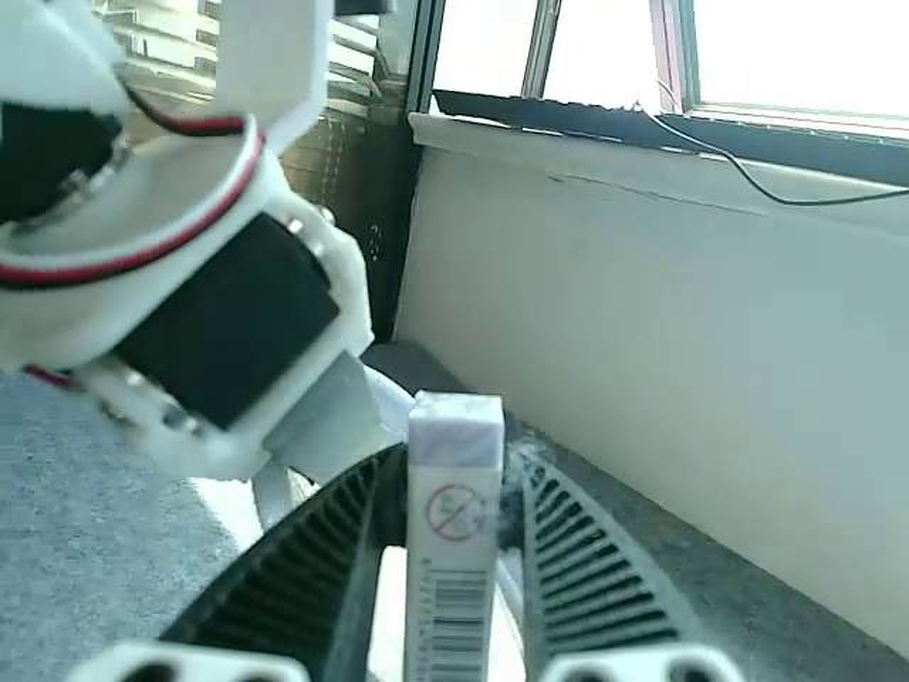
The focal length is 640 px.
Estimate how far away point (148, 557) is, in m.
0.350
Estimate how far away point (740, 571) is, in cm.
42.5
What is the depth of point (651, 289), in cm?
51.0
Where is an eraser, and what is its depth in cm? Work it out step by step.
Pixel: (456, 570)
Edge pixels: (406, 536), (495, 538)
Span in the image = sqrt((495 - 406)**2 + (538 - 536)**2) = 89 px
True span ~ 1.6 cm
Distance from the camera = focal length * true span / span in the image = 640 * 1.6 / 89 = 11.5 cm
